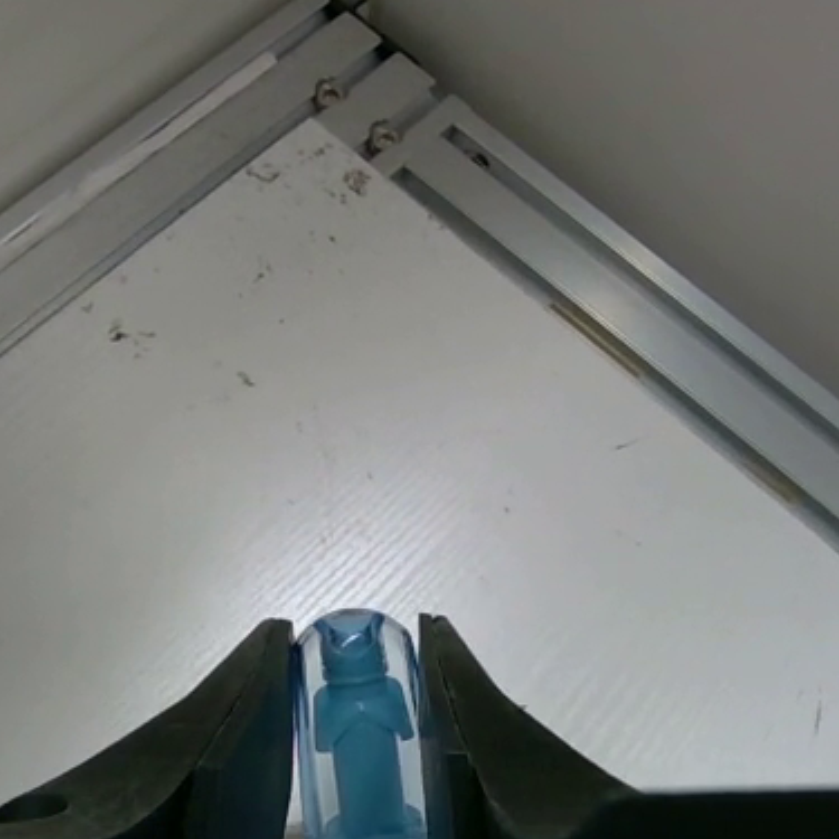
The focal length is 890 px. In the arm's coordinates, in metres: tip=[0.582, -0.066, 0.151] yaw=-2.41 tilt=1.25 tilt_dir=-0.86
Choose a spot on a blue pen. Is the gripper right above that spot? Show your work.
Blue pen: pixel (356, 685)
Where the gripper would land: (358, 637)
Gap right in the picture ≈ 0.000 m
Gap up in the picture ≈ -0.008 m
Picture right, in the arm's axes = (cos(yaw), sin(yaw)) = (cos(-2.41), sin(-2.41)) = (-0.744, -0.668)
Picture up, in the arm's axes = (-sin(yaw), cos(yaw)) = (0.668, -0.744)
Move = gap right · picture right + gap up · picture up = 0.000 · (-0.744, -0.668) + (-0.008) · (0.668, -0.744) = (-0.005, 0.006) m
Goal = tip + move = (0.582, -0.066) + (-0.005, 0.006) = (0.577, -0.060) m
Length of the move = √((-0.005)² + 0.006²) = 0.008 m
Lined up (within 0.02 m)? 0.008 < 0.02, so yes
